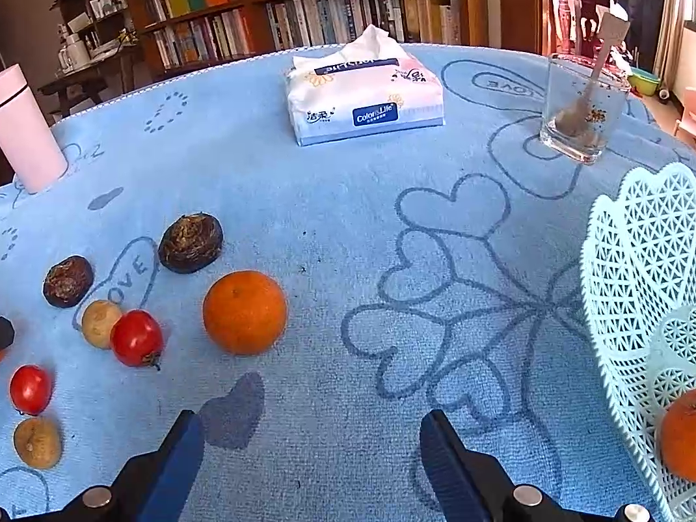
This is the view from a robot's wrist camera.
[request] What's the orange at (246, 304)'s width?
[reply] About 3.9 centimetres.
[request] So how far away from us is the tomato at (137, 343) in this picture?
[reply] I'd estimate 18.4 centimetres.
